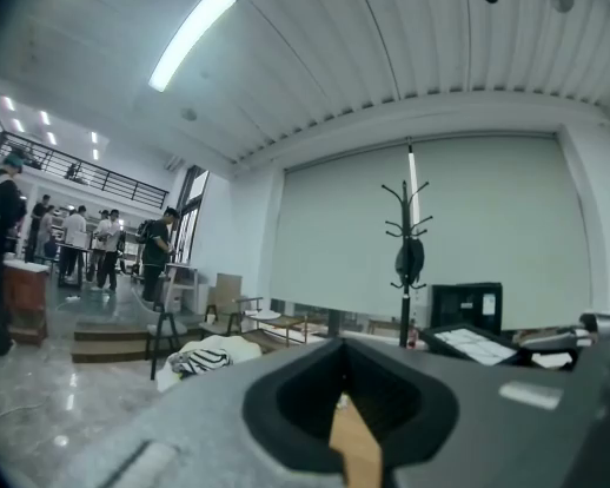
(1) depth of pixel (232, 335)
Answer in feet.
Solution: 5.4
(2) If I'm looking through this camera, how far away is pixel (253, 322) (feet)?
Solution: 6.8
(3) Pick the farther one: pixel (219, 322) or pixel (243, 315).
Solution: pixel (219, 322)
(4) i need the depth for pixel (249, 270)
Answer in feet.
Solution: 7.5
(5) please estimate depth for pixel (461, 177)
Answer in feet.
Solution: 4.0
(6) What's the camera depth reading for pixel (326, 188) (feet)?
Solution: 6.8
(7) Checking: how far is pixel (243, 315) from pixel (461, 177) (feet)?
Solution: 8.0
